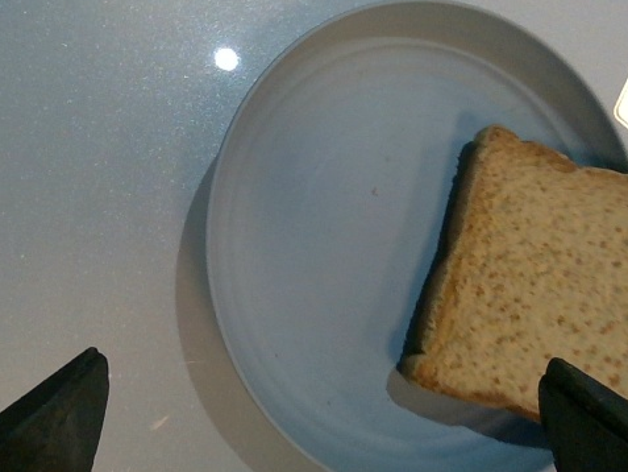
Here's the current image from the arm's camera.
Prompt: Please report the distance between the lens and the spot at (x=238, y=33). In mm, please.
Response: Approx. 219 mm.

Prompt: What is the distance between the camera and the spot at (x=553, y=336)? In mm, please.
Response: Approx. 207 mm.

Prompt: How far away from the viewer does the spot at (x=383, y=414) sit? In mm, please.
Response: Approx. 213 mm.

